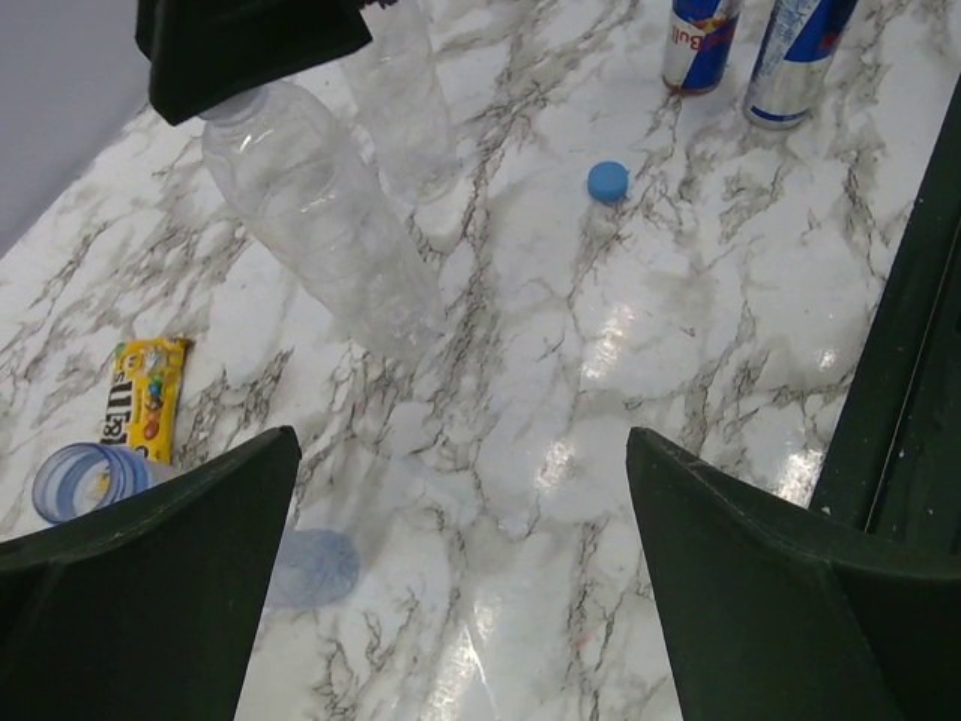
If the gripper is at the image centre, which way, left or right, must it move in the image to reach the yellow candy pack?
left
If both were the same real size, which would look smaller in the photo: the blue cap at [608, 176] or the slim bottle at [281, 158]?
the blue cap
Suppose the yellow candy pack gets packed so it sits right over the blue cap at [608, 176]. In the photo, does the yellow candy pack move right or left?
right
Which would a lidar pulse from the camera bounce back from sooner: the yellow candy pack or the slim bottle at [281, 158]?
the slim bottle
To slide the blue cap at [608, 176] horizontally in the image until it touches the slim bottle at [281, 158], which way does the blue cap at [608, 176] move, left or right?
left
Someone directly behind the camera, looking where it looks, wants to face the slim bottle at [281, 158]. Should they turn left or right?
left
